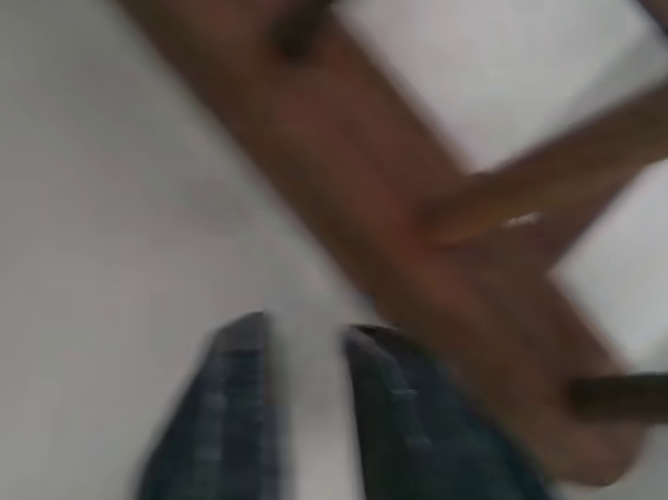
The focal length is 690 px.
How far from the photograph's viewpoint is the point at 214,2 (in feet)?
0.388

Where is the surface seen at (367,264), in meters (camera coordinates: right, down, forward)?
(0.005, 0.003, 0.124)

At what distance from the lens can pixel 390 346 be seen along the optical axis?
90 mm

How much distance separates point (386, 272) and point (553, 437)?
0.045 m

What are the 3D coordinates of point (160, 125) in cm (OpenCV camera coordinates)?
(-3.3, -2.3, 12.8)

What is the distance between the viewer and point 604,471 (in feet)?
0.454

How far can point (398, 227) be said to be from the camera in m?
0.122

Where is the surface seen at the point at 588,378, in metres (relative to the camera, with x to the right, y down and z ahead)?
(0.048, 0.024, 0.137)

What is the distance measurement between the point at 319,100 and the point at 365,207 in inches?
0.78

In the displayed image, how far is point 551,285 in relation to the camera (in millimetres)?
140

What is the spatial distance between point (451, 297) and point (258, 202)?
0.129 ft

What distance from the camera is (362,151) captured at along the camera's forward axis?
0.121 metres

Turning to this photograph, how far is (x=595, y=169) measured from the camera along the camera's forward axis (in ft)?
0.321

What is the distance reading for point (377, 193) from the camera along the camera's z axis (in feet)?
0.399

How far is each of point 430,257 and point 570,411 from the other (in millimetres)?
42

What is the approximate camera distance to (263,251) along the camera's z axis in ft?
0.421
